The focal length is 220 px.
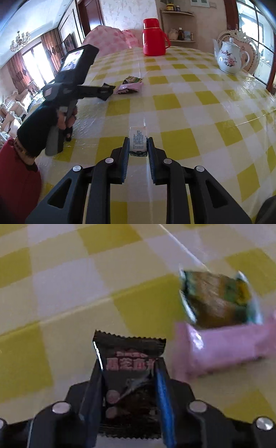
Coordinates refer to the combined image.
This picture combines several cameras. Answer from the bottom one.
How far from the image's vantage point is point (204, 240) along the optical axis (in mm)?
207

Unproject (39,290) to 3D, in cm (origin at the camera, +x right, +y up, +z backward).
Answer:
(-8.4, 3.8, -17.2)

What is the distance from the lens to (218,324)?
131mm

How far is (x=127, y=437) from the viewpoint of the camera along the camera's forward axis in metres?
0.10

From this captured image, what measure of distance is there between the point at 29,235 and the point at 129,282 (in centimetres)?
15.2

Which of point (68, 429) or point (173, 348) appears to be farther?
point (173, 348)

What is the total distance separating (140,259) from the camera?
0.19m

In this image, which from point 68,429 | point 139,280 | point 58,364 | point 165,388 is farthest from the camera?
point 139,280

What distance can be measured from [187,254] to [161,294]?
59 millimetres

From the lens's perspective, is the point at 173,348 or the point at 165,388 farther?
the point at 173,348

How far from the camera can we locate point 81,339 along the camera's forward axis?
147 mm

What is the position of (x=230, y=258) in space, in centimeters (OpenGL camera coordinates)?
(8.9, 7.2, -19.1)

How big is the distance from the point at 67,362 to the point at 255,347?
0.377 ft

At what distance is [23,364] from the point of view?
5.34 inches

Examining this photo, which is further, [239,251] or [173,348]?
[239,251]

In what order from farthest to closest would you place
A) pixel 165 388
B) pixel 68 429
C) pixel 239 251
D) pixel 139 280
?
pixel 239 251, pixel 139 280, pixel 165 388, pixel 68 429

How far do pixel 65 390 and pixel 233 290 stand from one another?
0.424ft

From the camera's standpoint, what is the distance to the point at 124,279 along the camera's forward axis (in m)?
0.18

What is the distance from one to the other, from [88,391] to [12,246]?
0.21 meters

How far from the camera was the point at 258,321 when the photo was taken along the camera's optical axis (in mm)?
125

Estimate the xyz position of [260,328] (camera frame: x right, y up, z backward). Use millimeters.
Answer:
(75, 3, -121)

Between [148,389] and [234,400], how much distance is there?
5.6 centimetres

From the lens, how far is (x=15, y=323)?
0.15 metres
